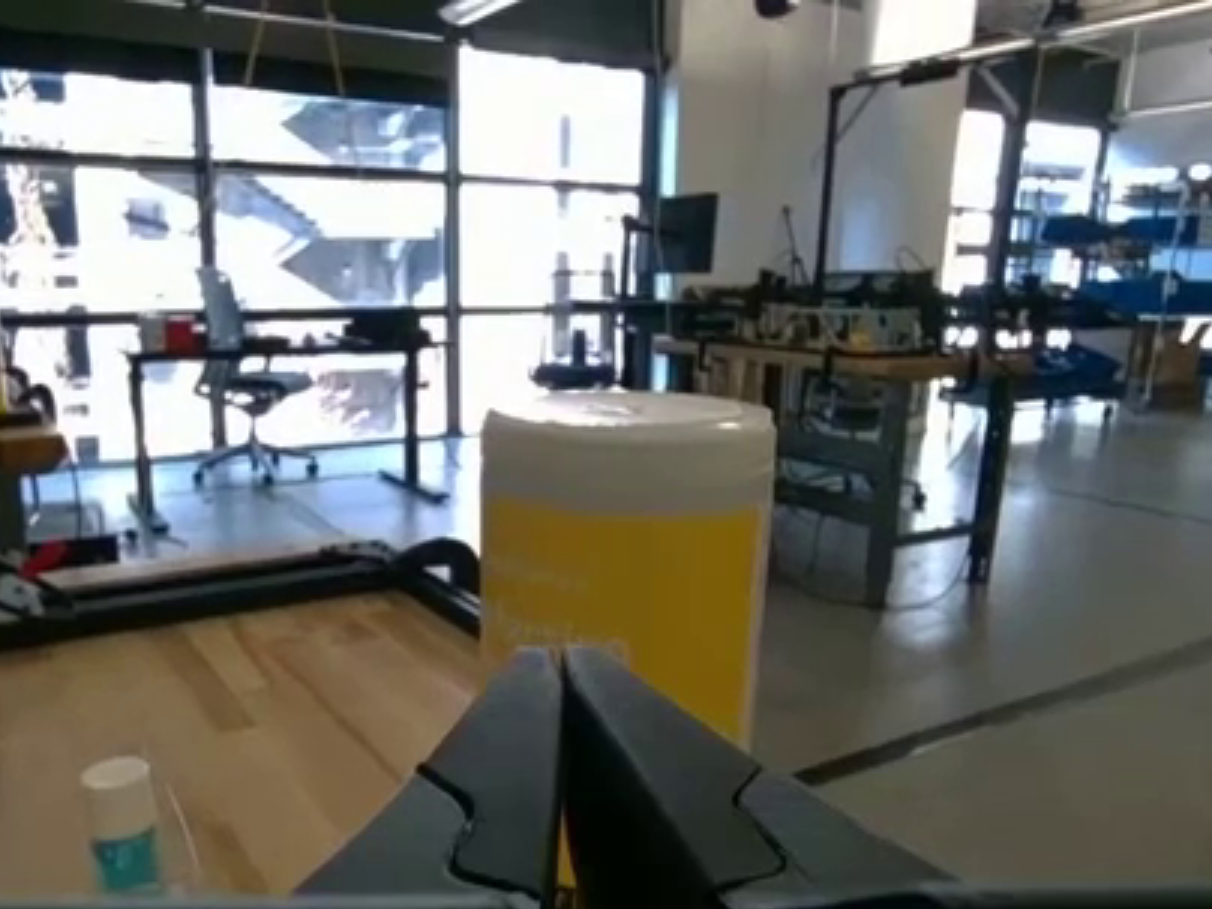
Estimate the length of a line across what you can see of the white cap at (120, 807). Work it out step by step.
Real span ≈ 2.5 cm
Endpoints: (113, 760), (125, 834)
Apparent span = sqrt((125 - 113)^2 + (834 - 760)^2) = 75 px
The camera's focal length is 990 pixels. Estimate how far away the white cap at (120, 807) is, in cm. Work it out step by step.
Depth = focal length * real span / apparent span = 990 * 2.5 / 75 = 33.0 cm
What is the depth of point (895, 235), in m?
4.33
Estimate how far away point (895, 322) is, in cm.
337.0
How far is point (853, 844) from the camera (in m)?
0.07
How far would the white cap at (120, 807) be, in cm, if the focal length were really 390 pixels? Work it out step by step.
Depth = focal length * real span / apparent span = 390 * 2.5 / 75 = 13.0 cm
